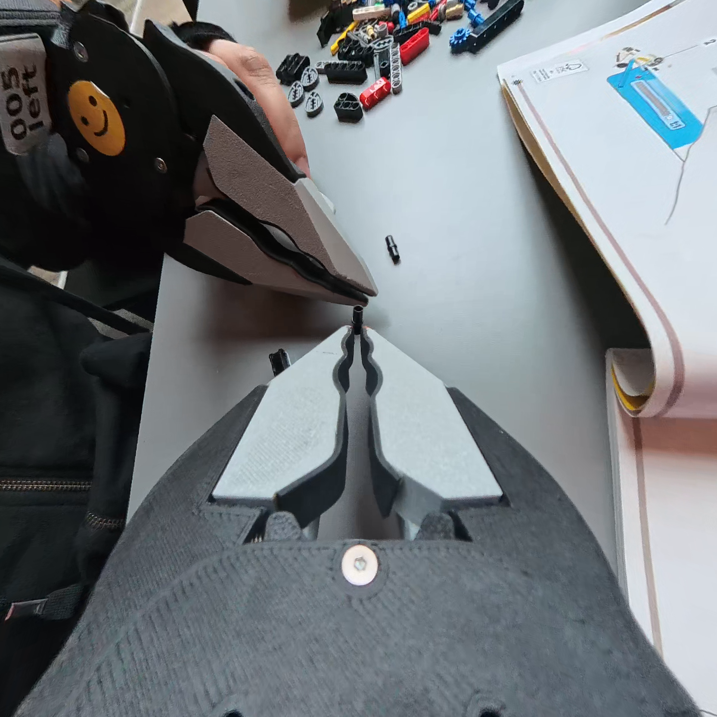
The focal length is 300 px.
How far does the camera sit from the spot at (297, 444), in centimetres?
7.6
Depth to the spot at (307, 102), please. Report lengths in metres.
0.247
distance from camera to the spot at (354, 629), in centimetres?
4.3
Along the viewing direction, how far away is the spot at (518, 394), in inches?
5.6
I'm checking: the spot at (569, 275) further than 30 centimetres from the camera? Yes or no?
No
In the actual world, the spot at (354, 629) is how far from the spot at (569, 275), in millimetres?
168
